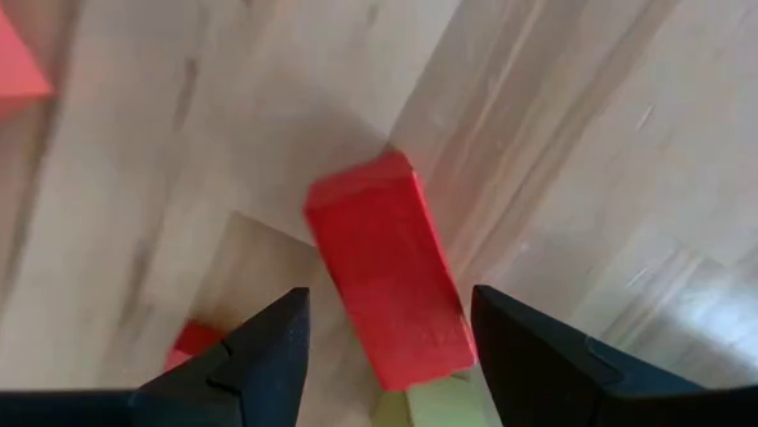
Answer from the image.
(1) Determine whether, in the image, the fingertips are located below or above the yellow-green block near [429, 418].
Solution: In the image, the fingertips are above the yellow-green block near [429, 418].
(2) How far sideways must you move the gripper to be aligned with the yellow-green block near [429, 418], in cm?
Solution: Maybe 1.3 cm to the right.
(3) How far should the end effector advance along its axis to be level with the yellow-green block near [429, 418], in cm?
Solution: 0.6 cm along the approach axis.
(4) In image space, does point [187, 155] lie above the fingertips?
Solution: Yes.
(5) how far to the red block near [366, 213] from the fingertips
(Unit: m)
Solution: I estimate 0.025 m.
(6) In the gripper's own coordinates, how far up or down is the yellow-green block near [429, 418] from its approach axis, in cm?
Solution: It's 4.5 cm down in the gripper's frame.
